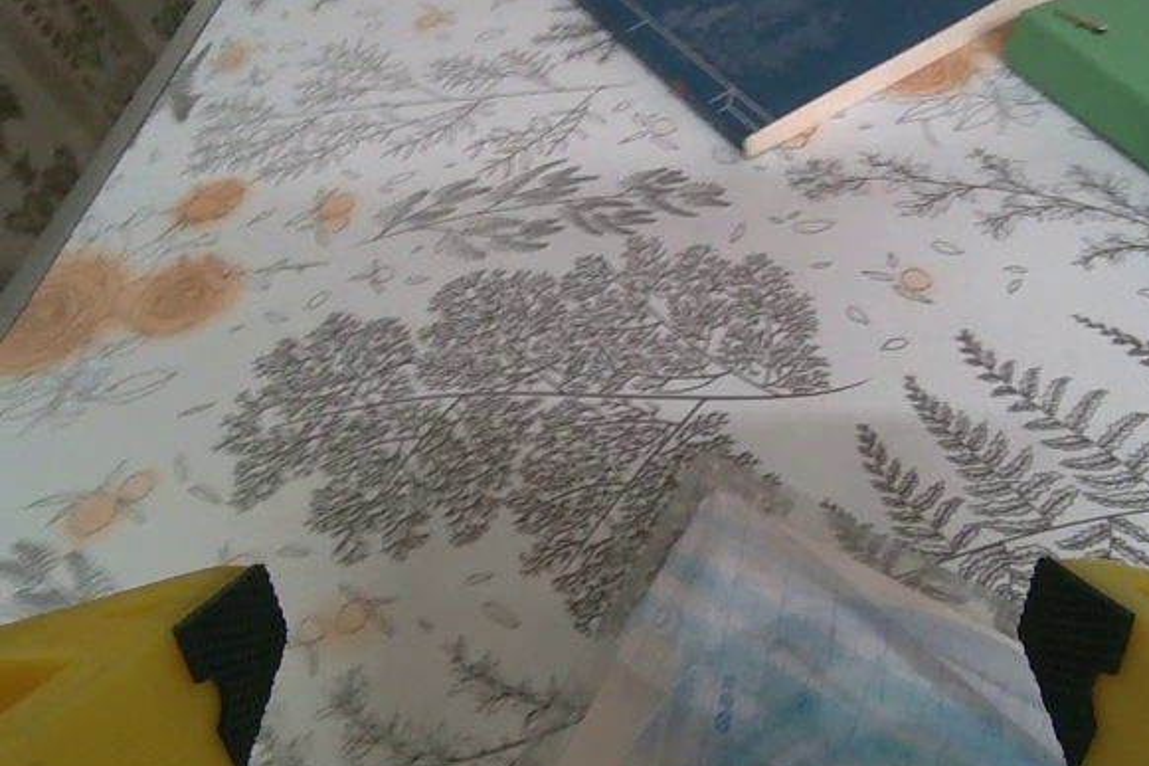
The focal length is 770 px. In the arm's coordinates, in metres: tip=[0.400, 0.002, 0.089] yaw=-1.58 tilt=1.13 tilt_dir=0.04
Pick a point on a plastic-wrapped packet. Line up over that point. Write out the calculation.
Plastic-wrapped packet: pixel (813, 681)
Where the gripper would land: (689, 715)
Error right in the image ≈ 0.024 m
Error up in the image ≈ 0.005 m
Image right, in the arm's axes = (cos(yaw), sin(yaw)) = (cos(-1.58), sin(-1.58)) = (-0.009, -1.000)
Image up, in the arm's axes = (-sin(yaw), cos(yaw)) = (1.000, -0.009)
Move = error right * image right + error up * image up = 0.024 * (-0.009, -1.000) + 0.005 * (1.000, -0.009) = (0.005, -0.024) m
Target = tip + move = (0.400, 0.002) + (0.005, -0.024) = (0.405, -0.022) m
Length of the move = sqrt(0.005^2 + (-0.024)^2) = 0.025 m
Already lined up (within 0.02 m)? 0.025 >= 0.02, so no
